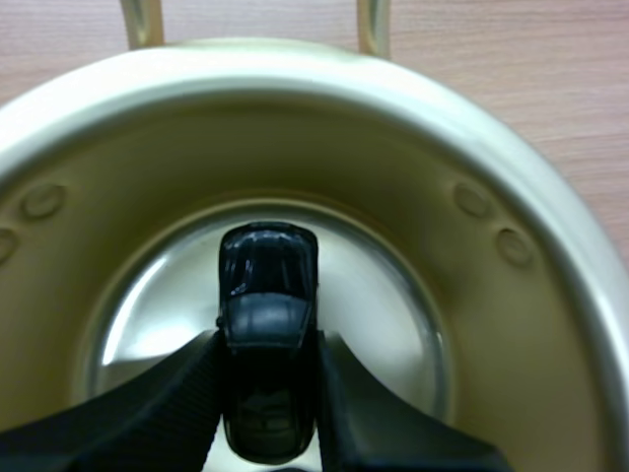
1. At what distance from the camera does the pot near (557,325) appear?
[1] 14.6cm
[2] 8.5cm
[2] 8.5cm
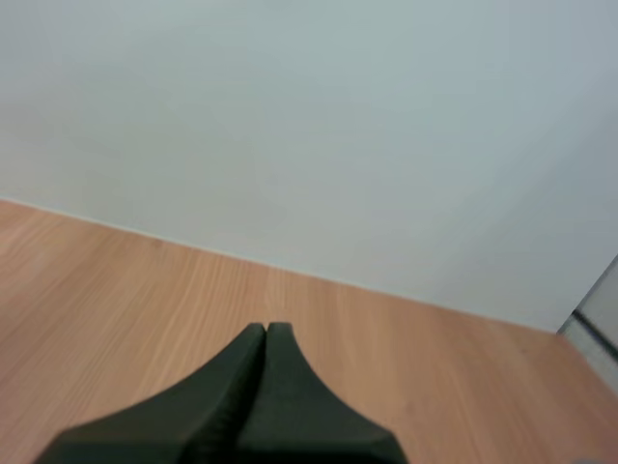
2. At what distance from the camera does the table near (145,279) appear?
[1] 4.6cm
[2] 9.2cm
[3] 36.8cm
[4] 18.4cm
[3] 36.8cm
